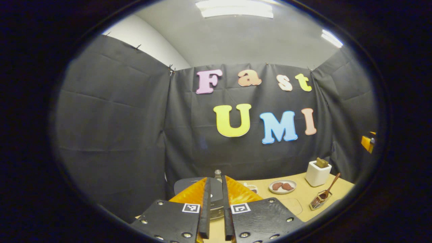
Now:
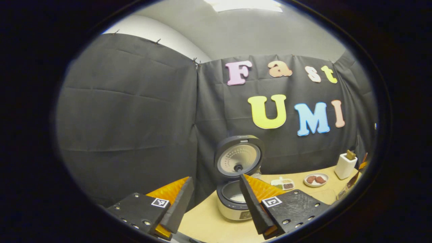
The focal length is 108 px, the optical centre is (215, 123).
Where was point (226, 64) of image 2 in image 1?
[198, 73]
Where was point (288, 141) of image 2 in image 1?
[252, 148]
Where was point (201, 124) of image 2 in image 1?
[168, 130]
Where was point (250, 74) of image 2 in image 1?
[219, 83]
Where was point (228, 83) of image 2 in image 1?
[197, 91]
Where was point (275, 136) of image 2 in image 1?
[238, 144]
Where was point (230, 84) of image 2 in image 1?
[199, 92]
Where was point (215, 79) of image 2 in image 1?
[185, 87]
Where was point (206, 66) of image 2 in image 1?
[179, 73]
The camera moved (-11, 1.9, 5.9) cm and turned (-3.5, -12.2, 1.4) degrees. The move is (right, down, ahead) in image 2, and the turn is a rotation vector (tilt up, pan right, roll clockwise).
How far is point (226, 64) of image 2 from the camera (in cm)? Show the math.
Match in image 1: (198, 73)
Lens distortion: too large to triangulate
Estimated depth ~ 112.0 cm
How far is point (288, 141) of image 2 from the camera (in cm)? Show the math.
Match in image 1: (252, 148)
Lens distortion: too large to triangulate
Estimated depth ~ 77.4 cm
